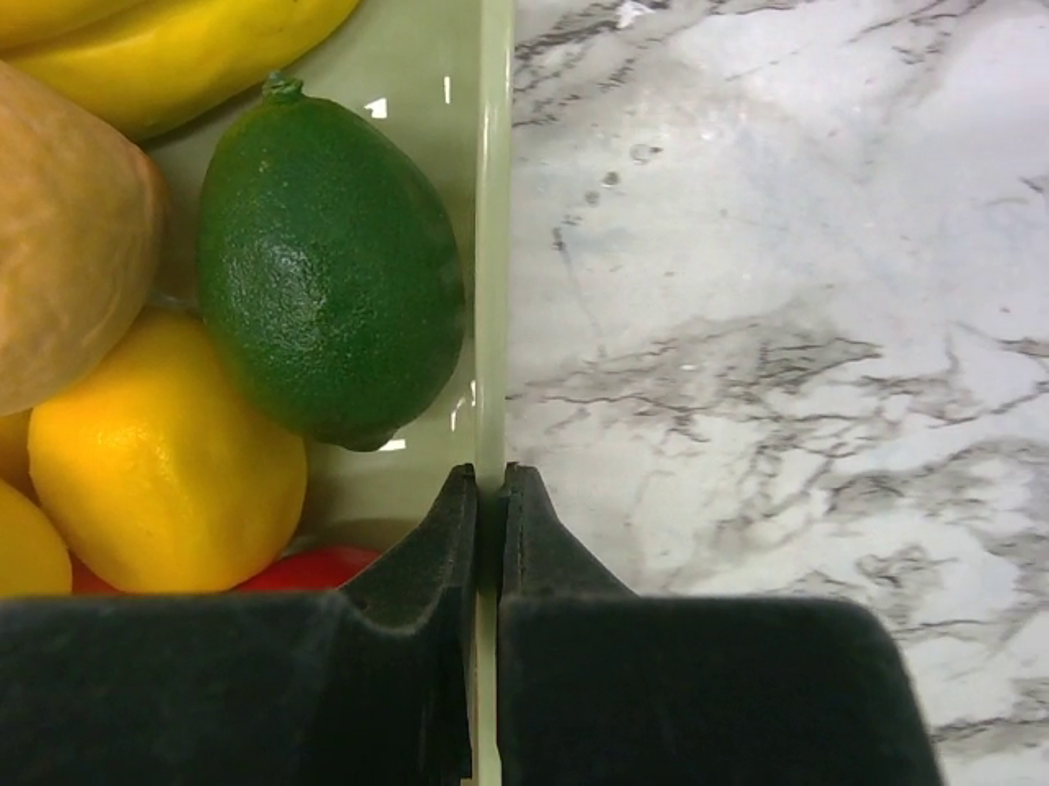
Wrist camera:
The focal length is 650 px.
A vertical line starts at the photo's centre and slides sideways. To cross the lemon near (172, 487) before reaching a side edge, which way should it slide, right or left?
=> left
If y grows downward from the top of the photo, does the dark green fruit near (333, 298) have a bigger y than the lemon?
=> no
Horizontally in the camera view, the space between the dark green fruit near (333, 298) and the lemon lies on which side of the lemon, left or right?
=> right
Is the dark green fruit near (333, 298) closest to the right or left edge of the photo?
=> left
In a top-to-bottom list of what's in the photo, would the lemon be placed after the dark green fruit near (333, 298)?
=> yes
